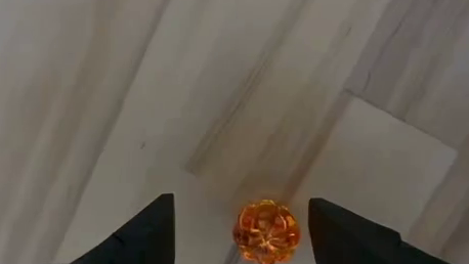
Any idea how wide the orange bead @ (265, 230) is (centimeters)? 2.3 cm.
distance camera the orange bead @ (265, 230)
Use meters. 0.116 m.
